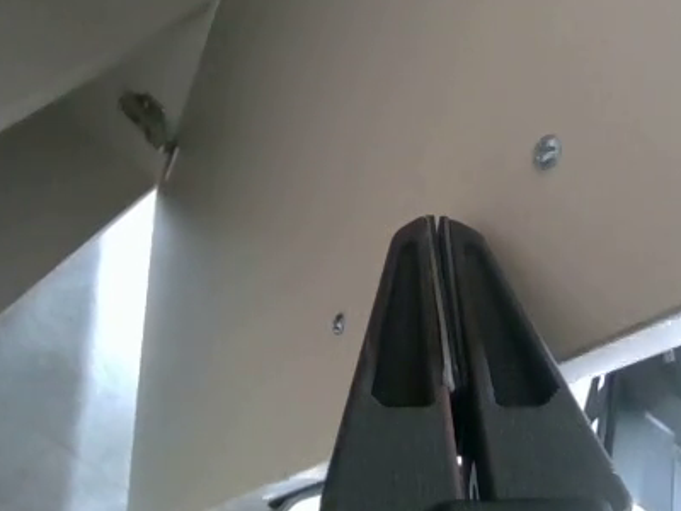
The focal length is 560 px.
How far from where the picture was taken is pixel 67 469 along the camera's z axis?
0.646 m

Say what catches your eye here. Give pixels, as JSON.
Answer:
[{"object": "plain beige panel", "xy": [671, 106]}]

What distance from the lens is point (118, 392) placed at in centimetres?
70.8

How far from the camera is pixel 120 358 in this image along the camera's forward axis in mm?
723

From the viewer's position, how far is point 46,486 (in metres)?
0.628

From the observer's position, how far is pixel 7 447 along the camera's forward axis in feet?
2.039

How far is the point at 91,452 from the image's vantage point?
2.187ft

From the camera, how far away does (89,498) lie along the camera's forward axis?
0.647 meters

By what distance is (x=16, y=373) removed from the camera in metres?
0.655
